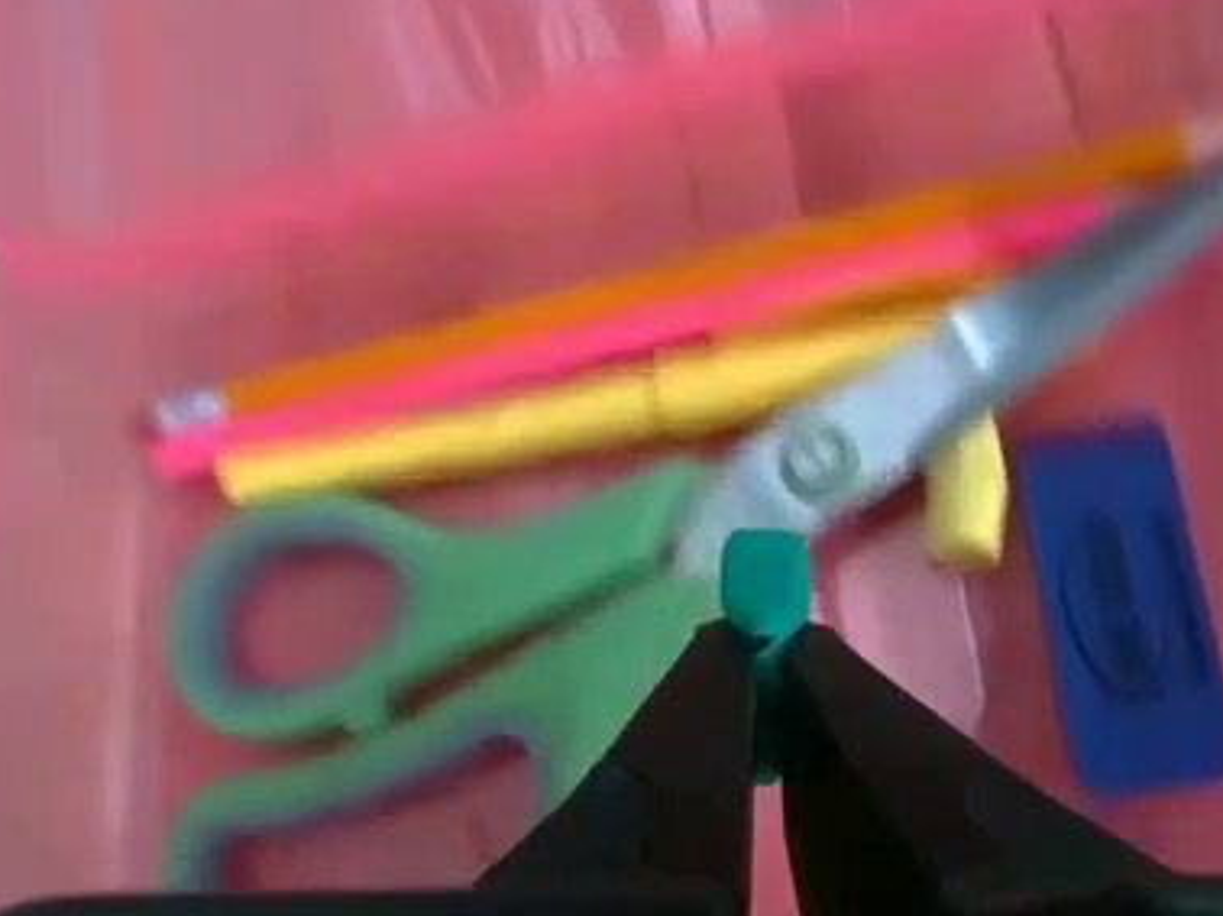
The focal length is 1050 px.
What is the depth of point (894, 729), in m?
0.079
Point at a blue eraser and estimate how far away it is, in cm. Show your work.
Location: (1127, 600)
Edge pixels: (1090, 429), (1162, 787)
Span in the image = √((1162 − 1090)² + (787 − 429)²) = 365 px
Actual span ≈ 4.8 cm
Distance = focal length × actual span ÷ span in the image = 1050 × 4.8 ÷ 365 = 13.8 cm
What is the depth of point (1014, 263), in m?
0.152
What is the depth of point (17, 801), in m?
0.175
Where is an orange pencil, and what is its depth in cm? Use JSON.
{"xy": [752, 250], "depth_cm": 16.3}
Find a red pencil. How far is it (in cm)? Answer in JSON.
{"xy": [541, 354], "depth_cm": 16.4}
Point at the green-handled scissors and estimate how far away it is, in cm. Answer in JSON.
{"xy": [396, 603], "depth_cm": 16.7}
